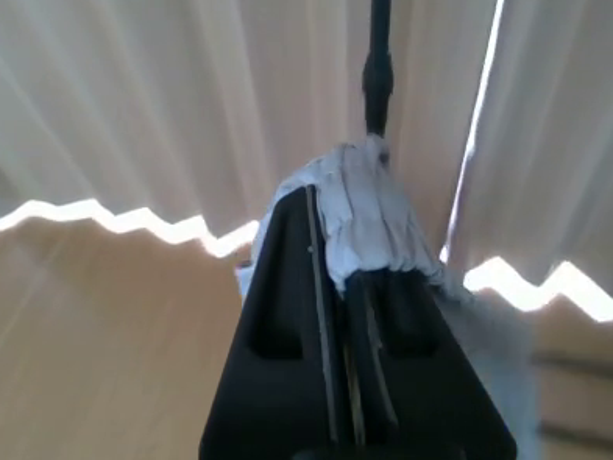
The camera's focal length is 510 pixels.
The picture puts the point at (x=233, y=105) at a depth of 107.3 centimeters.
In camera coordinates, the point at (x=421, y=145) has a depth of 102.2 centimeters.
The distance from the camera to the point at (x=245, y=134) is 112.8 centimeters.
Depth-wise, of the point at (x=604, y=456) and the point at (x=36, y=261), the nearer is the point at (x=604, y=456).
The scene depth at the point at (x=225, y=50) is 94.8 centimeters.
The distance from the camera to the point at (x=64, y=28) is 97.2 centimeters.
